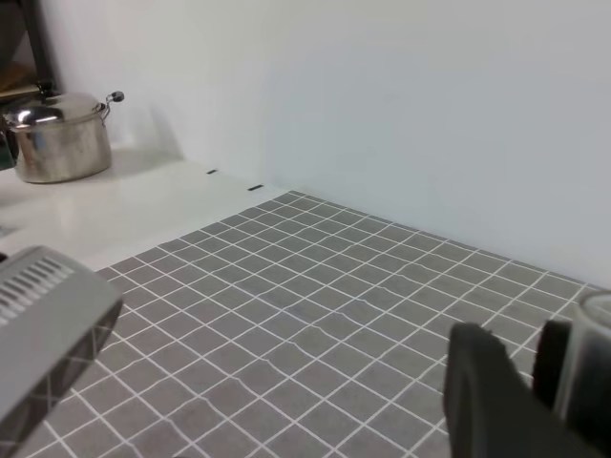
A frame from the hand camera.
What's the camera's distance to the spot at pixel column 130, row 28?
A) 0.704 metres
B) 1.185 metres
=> B
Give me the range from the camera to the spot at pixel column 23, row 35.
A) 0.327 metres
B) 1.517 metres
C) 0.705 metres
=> B
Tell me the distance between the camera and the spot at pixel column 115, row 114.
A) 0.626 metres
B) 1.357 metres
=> B
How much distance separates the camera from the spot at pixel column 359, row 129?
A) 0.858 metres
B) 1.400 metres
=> A
